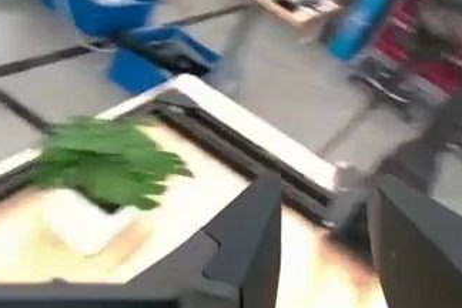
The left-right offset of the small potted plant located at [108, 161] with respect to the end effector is 6.5 in left.
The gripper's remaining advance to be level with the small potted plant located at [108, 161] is 10.5 in.
